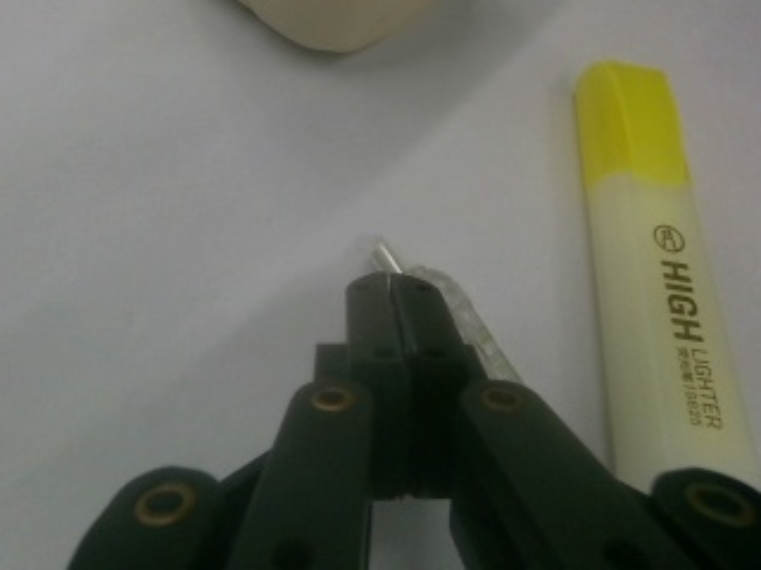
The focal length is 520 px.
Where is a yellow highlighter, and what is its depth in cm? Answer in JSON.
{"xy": [678, 419], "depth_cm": 9.9}
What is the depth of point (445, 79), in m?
0.15
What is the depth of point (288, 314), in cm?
11.5
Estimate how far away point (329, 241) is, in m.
0.12
